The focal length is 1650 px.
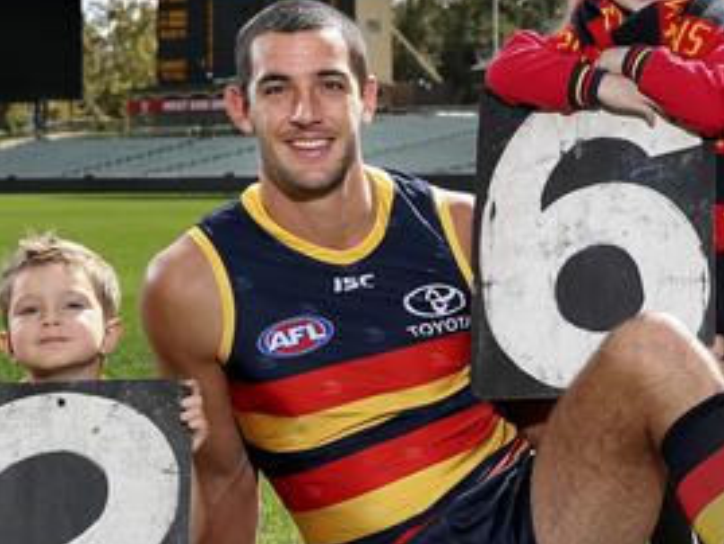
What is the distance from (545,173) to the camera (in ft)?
11.1

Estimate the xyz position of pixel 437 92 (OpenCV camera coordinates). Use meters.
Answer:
(2.78, -6.60, 60.79)

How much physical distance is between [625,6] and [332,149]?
0.78 m

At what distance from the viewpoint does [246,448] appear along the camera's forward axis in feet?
11.2

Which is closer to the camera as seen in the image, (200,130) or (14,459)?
(14,459)

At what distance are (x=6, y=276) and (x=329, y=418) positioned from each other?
2.55ft

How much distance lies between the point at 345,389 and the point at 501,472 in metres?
0.35

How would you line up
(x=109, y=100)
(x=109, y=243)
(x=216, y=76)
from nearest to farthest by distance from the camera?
(x=109, y=243)
(x=216, y=76)
(x=109, y=100)

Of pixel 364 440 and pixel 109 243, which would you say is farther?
pixel 109 243

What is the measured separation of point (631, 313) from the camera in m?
3.32

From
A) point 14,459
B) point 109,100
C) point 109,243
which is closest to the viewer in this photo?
point 14,459

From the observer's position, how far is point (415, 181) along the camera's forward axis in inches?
135

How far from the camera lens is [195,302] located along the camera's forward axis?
3253 mm

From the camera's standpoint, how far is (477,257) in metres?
3.33

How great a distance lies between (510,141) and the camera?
345 cm

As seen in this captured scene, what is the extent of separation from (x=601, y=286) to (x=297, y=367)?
63 centimetres

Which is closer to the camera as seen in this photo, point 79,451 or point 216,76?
point 79,451

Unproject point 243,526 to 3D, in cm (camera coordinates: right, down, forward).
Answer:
(-24, 52, 345)

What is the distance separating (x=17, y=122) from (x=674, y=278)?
71088 millimetres

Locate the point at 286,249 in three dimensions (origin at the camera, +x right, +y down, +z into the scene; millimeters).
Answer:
(-149, -46, 3307)

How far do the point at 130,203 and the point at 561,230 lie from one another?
102 feet

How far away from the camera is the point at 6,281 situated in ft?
11.5

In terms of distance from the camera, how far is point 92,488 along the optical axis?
3.13 m
